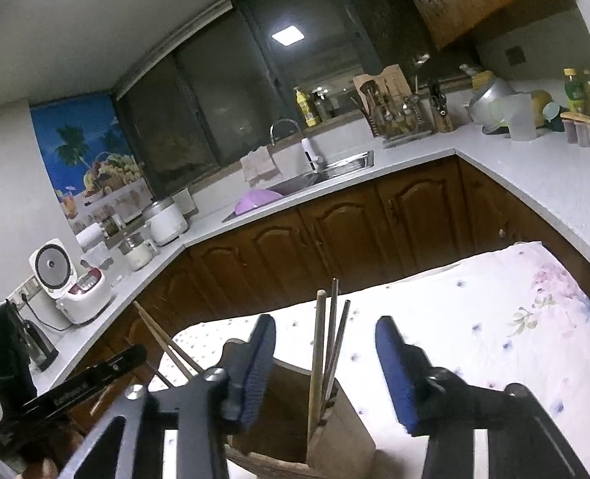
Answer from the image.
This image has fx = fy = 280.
In this image, the depth of the point at column 226, row 253 is roughly 1.44 m.
The point at column 263, row 330 is at a depth of 0.10 m.
The distance between the camera and the point at column 154, row 146 comes out to 2.08 m.
The point at column 399, row 380 has a depth from the camera of 0.08 m.
